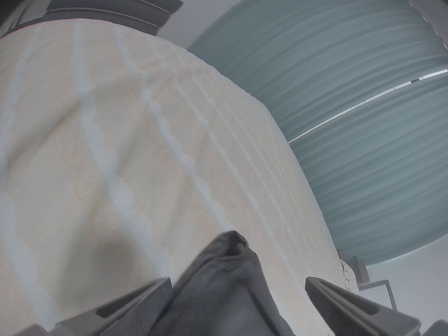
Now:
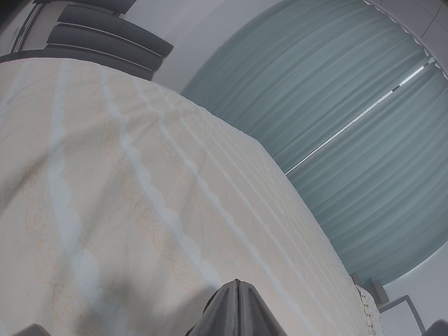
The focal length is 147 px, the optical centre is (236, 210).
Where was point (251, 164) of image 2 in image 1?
[255, 126]
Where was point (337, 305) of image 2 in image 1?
[320, 269]
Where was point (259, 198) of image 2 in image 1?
[261, 158]
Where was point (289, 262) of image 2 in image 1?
[281, 218]
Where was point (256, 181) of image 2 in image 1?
[259, 143]
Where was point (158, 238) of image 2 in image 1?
[178, 176]
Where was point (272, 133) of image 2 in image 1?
[280, 99]
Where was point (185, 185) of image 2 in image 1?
[198, 137]
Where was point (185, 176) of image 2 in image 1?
[198, 130]
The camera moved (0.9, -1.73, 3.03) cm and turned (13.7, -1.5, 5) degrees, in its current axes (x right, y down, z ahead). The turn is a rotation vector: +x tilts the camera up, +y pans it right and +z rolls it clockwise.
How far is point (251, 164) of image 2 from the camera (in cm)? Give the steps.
Same point in image 1: (255, 126)
Lens distortion: too large to triangulate
Depth ≈ 45.6 cm
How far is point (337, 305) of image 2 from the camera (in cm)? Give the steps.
Same point in image 1: (320, 269)
Lens distortion: too large to triangulate
Depth ≈ 34.3 cm
